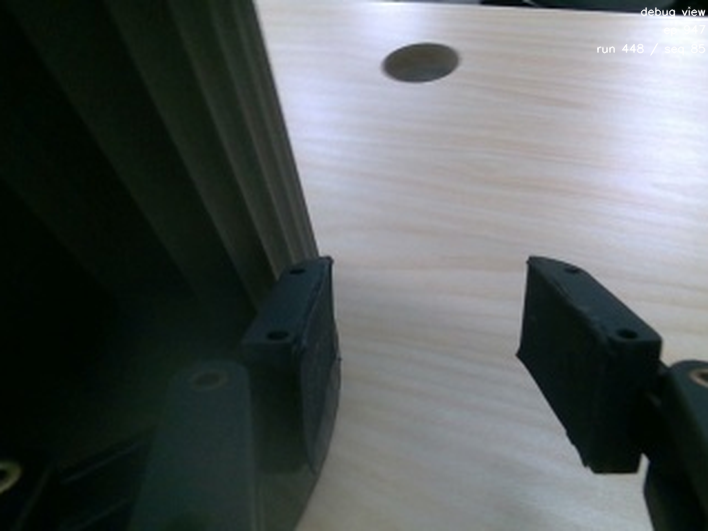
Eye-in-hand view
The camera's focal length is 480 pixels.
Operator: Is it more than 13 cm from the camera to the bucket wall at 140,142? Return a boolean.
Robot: false
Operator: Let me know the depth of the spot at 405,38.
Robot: That's 32.6 cm.
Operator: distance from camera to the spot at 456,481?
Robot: Roughly 14.5 cm.
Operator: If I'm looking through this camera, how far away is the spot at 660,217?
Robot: Close to 19.4 cm.
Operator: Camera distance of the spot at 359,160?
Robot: Around 24.9 cm.
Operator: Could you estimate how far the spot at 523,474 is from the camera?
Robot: 14.3 cm or so.
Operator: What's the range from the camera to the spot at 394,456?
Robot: The depth is 15.3 cm.
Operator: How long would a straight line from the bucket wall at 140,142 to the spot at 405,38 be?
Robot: My estimate is 30.2 cm.
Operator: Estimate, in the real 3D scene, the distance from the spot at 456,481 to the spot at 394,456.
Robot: Just about 2.1 cm.
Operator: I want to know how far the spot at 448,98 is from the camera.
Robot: 27.2 cm.
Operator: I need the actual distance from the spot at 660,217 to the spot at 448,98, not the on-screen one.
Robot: 13.3 cm or so.
